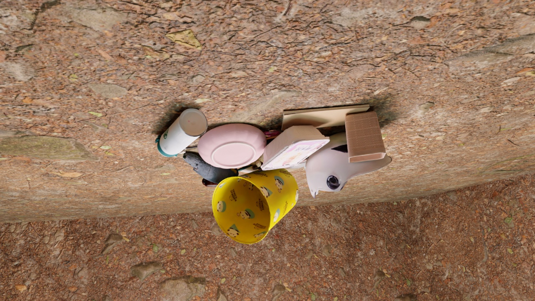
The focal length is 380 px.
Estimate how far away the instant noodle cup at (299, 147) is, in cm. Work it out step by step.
Opposite edges: (261, 169), (316, 128)
Real size ≈ 18.6 cm
Size in the image = √((316 - 261)² + (169 - 128)²) = 69 px
Depth = focal length × real size / size in the image = 380 × 18.6 / 69 = 102.4 cm
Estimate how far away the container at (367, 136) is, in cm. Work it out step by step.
Opposite edges: (361, 112), (367, 160)
Real size ≈ 12.4 cm
Size in the image = √((367 - 361)² + (160 - 112)²) = 48 px
Depth = focal length × real size / size in the image = 380 × 12.4 / 48 = 98.2 cm
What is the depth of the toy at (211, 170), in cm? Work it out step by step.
Opposite edges: (184, 153), (237, 176)
Real size ≈ 20.4 cm
Size in the image = √((237 - 184)² + (176 - 153)²) = 58 px
Depth = focal length × real size / size in the image = 380 × 20.4 / 58 = 133.7 cm
